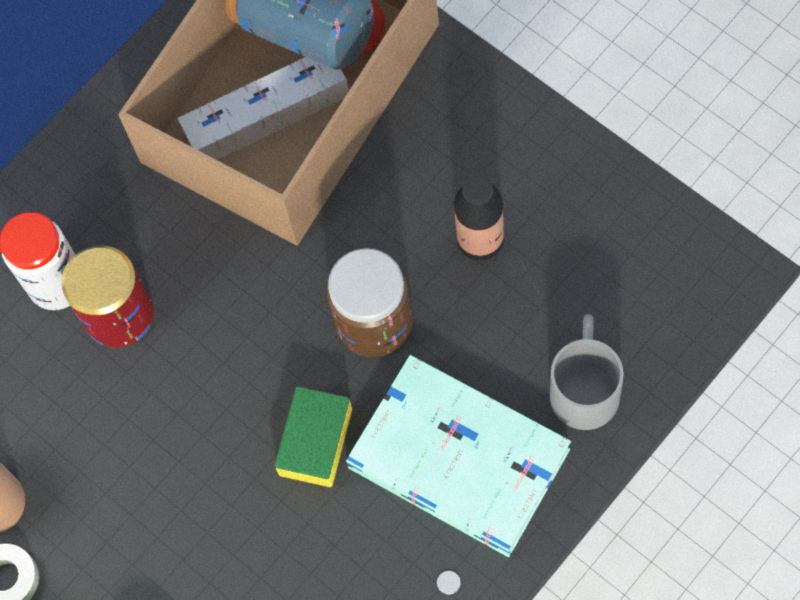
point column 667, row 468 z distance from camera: 2.61 meters
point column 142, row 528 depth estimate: 1.90 meters
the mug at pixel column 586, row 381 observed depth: 1.92 meters
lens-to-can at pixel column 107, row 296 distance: 1.87 meters
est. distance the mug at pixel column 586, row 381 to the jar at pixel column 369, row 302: 0.25 meters
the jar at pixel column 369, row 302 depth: 1.85 meters
